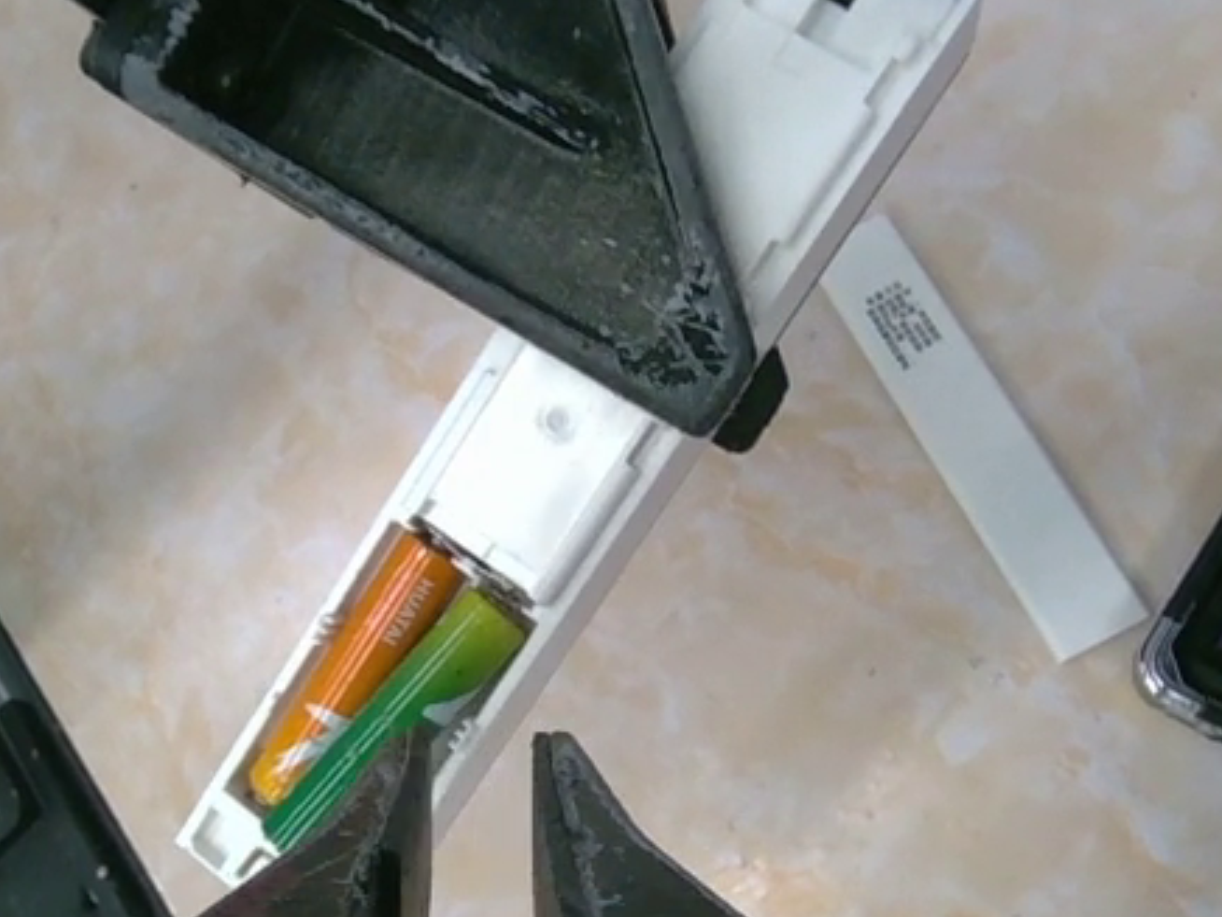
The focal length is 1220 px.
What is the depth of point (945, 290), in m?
0.380
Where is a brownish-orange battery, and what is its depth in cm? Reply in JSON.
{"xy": [410, 593], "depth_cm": 16.0}
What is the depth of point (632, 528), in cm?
16.0
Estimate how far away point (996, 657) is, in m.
0.355
